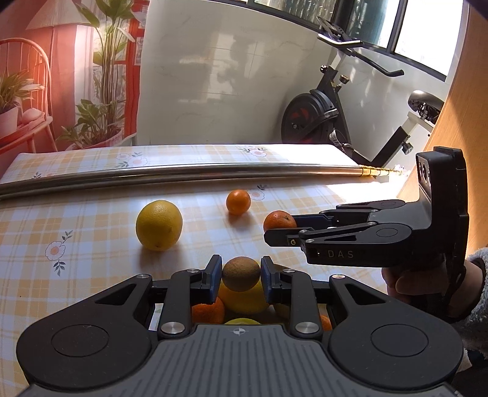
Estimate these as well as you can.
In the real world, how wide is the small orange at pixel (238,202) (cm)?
Roughly 3.5 cm.

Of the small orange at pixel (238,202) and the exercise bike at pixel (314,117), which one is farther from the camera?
The exercise bike.

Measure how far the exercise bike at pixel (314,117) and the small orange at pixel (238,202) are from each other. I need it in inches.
Roughly 44.3 in.

